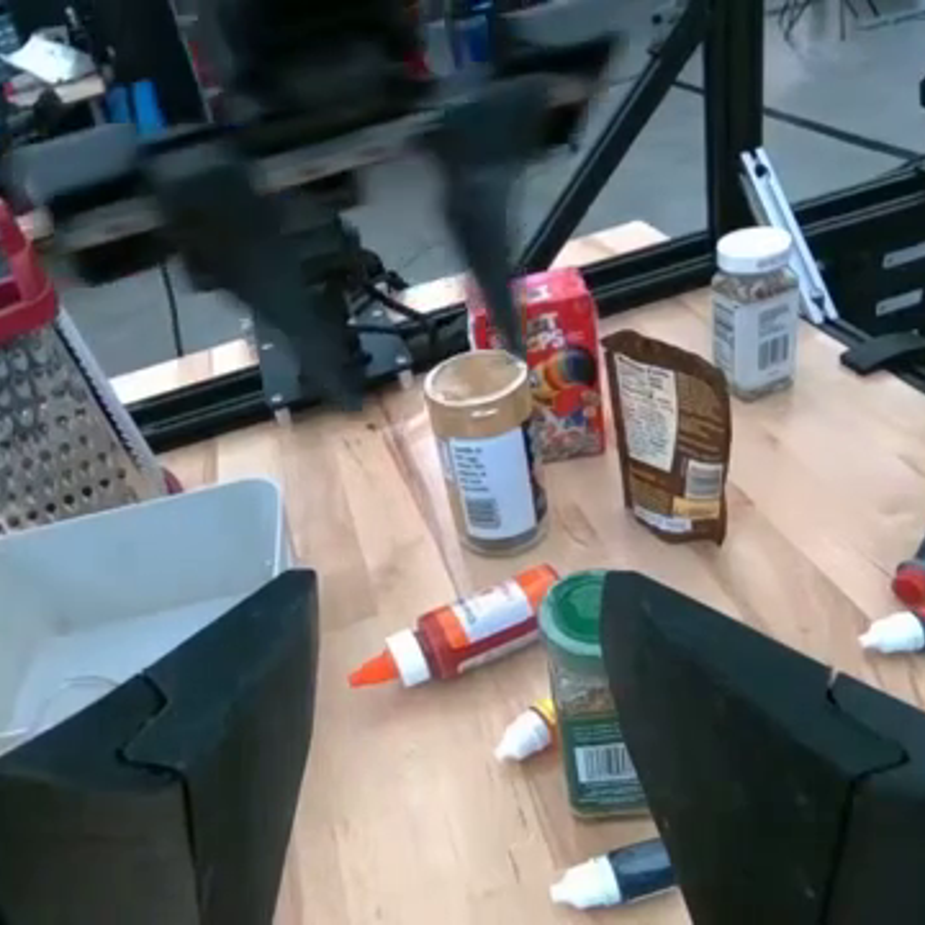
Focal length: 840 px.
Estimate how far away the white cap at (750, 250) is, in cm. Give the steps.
True size ≈ 4.3 cm
Edges: (718, 250), (790, 250)
Apparent size = 790 − 718 = 72 px
Depth = focal length × true size ÷ apparent size = 840 × 4.3 ÷ 72 = 50.2 cm
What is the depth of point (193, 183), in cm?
22.5
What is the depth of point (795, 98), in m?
3.514
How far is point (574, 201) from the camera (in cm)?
66.9
